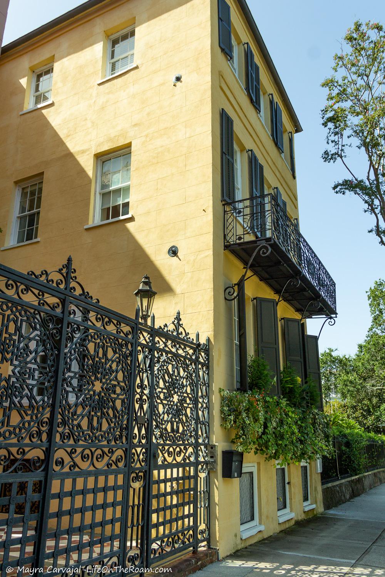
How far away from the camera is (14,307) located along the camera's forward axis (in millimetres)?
4055

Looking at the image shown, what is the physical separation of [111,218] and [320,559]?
6869 mm

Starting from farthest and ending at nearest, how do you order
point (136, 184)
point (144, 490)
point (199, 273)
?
point (136, 184) > point (199, 273) > point (144, 490)

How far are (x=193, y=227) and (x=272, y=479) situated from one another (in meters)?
5.03

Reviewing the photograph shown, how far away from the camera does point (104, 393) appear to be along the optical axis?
16.3 ft

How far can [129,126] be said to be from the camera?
31.8ft

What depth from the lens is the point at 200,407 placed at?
704cm

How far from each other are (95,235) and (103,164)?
69.9 inches

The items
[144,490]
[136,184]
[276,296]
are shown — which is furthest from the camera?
[276,296]

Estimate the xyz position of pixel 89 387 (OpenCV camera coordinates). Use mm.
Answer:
(-1049, 1010, 4816)

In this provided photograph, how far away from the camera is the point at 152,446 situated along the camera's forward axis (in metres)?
5.62

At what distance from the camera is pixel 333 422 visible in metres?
18.7

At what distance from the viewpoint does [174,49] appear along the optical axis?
31.3ft

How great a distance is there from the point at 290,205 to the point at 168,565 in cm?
1097

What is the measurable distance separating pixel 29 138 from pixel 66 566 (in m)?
9.61

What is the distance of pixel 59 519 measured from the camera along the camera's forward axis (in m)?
4.16

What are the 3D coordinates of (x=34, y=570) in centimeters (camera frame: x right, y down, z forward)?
(-127, 227, 382)

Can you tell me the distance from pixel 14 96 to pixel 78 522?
390 inches

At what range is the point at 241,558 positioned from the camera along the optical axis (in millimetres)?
6789

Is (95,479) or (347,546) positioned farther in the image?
(347,546)

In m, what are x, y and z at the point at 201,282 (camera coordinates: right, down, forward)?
(0.15, -0.10, 7.76)

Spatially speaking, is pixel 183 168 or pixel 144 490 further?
pixel 183 168

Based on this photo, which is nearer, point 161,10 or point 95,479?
point 95,479
